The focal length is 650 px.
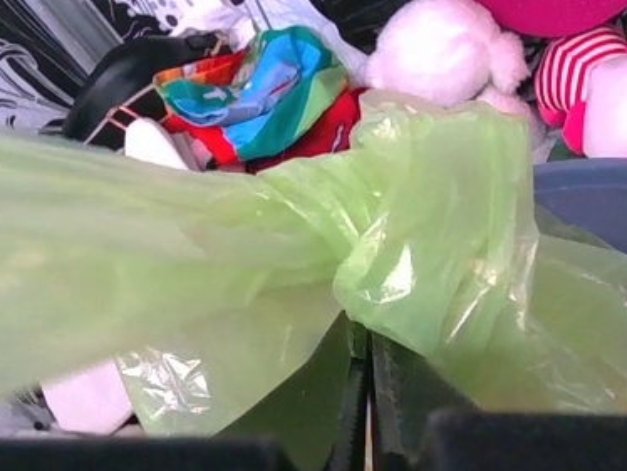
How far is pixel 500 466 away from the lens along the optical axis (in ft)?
0.107

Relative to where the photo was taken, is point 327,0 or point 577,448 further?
point 327,0

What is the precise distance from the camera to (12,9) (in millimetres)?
794

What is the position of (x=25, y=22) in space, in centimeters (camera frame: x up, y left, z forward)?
(25.5, 34.4, 80.7)

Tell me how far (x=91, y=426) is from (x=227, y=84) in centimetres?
39.8

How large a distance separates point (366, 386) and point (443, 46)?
1.688ft

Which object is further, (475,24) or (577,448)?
(475,24)

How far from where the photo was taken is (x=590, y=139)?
0.552m

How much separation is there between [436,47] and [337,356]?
50.5cm

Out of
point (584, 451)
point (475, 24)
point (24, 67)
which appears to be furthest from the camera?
point (24, 67)

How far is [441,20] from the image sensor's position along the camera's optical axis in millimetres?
569

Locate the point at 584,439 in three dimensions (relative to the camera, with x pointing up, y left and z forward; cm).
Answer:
(-1.1, -1.4, 3.3)

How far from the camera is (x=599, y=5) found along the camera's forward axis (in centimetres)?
53.5

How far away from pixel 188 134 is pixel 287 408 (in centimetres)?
61.5

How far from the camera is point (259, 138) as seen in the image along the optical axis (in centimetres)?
66.1

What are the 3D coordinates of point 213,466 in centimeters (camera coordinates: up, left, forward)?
(-1.2, 0.5, 3.4)

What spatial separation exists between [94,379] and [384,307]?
23.76 inches

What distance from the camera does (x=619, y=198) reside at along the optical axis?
0.247 metres

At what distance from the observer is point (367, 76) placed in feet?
2.138

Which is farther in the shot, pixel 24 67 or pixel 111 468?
pixel 24 67

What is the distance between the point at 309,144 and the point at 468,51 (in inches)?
7.77

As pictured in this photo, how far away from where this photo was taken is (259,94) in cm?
69.0

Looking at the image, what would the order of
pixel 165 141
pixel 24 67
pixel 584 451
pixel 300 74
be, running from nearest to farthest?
pixel 584 451 < pixel 165 141 < pixel 300 74 < pixel 24 67
